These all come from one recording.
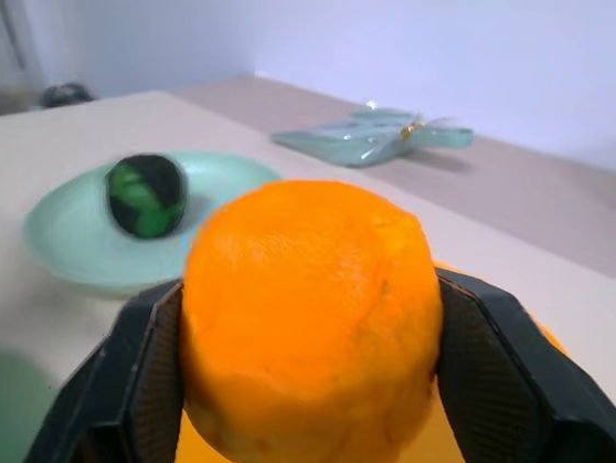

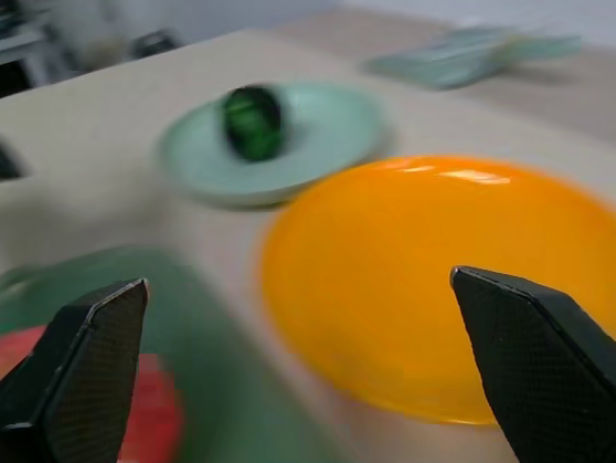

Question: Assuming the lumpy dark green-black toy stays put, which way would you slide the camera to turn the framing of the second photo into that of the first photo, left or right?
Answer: Right.

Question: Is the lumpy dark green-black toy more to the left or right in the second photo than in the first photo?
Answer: Right.

